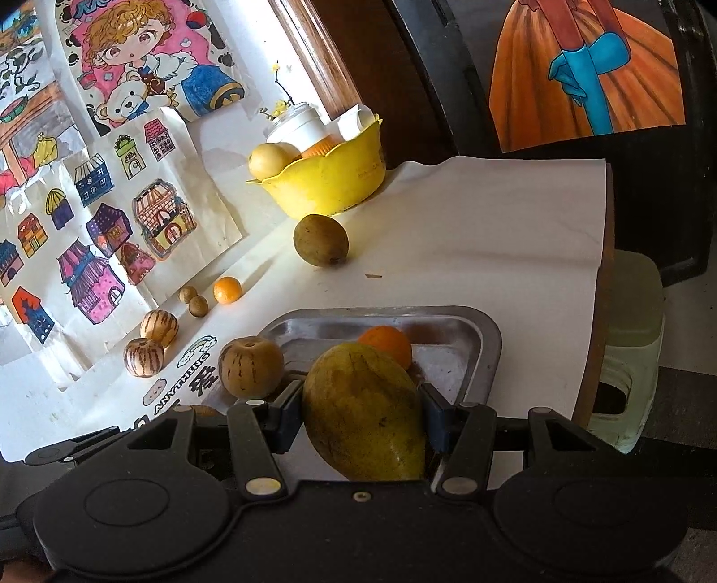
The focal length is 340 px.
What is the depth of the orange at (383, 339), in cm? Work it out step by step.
Physical size ≈ 2.8 cm
Edges: (368, 330), (412, 355)
Size in pixels = sqrt((412 - 368)^2 + (355 - 330)^2) = 51 px
Distance from the camera = focal length * physical size / size in pixels = 340 * 2.8 / 51 = 18.7 cm
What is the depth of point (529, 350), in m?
0.162
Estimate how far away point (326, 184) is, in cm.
39.8
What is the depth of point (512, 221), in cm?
26.9
